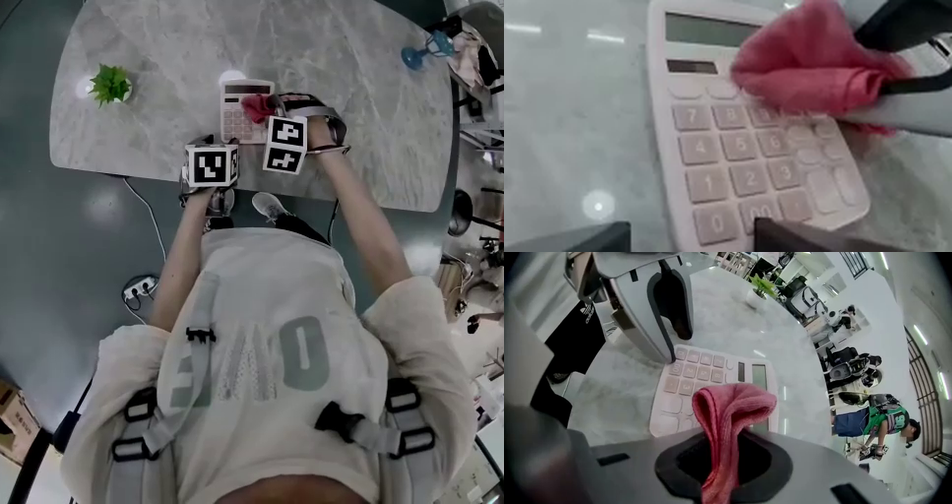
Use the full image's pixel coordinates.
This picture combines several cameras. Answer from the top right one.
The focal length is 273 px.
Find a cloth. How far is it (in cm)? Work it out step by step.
Position in the image: (807, 68)
Opposite edges: (782, 112), (851, 30)
Apparent size = √((851 - 782)² + (112 - 30)²) = 107 px
Physical size ≈ 5.4 cm
Distance from the camera = focal length · physical size / apparent size = 273 · 5.4 / 107 = 13.8 cm
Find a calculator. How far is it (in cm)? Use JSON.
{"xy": [737, 158], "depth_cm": 12.7}
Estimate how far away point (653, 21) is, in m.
0.158
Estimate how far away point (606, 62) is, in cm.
17.8
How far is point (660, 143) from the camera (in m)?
0.125
